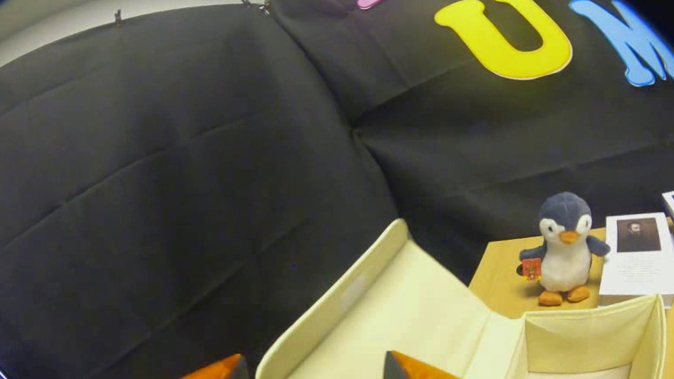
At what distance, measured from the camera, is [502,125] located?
2.365 feet

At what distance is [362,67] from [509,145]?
0.539 meters

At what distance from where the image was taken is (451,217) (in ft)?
3.112

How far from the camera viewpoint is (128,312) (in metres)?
0.454

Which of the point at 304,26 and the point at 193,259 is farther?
the point at 304,26

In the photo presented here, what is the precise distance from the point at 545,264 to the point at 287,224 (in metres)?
0.619

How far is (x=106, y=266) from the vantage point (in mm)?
458

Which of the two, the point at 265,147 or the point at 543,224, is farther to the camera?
the point at 265,147

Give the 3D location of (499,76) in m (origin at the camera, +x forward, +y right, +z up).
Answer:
(0.659, 0.442, 0.380)

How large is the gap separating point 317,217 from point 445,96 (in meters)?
0.560

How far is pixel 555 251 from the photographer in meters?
0.420

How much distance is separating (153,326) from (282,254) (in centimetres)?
38.1

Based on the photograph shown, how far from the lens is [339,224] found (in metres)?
0.852

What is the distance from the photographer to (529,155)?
0.698 meters

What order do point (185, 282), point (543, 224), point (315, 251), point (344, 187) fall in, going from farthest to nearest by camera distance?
point (344, 187) > point (315, 251) > point (185, 282) > point (543, 224)

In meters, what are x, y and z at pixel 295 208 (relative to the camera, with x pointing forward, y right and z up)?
(0.781, -0.112, -0.056)

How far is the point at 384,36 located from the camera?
813mm

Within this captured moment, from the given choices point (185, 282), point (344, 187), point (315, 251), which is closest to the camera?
point (185, 282)

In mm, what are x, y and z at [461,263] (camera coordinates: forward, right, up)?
(979, 466, -291)

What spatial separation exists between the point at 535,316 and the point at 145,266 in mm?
708

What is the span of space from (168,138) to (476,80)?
821 mm

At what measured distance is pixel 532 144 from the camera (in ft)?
2.229

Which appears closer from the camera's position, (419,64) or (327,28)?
(419,64)
